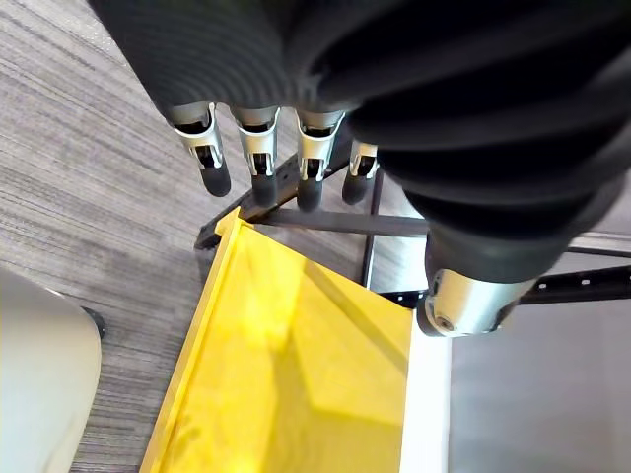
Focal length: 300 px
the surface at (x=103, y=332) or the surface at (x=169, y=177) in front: The surface at (x=103, y=332).
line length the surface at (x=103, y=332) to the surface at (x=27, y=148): 33.1 cm.
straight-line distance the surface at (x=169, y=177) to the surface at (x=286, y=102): 62.2 cm.
